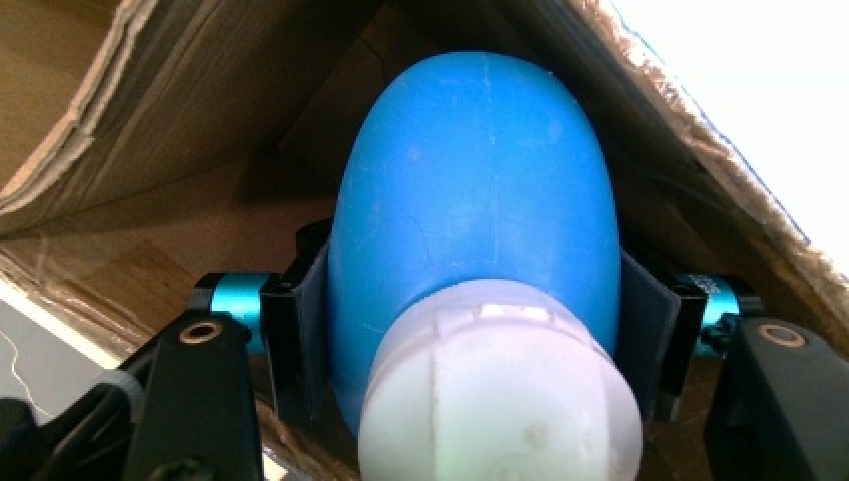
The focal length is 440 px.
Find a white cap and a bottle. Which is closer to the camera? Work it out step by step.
White cap: at (499, 397), depth ≈ 5.3 cm
Bottle: at (473, 263), depth ≈ 7.6 cm
Comparison: 5.3 < 7.6
Answer: white cap
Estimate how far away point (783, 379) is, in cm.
6.1
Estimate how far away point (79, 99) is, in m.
0.072
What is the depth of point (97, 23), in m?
0.193
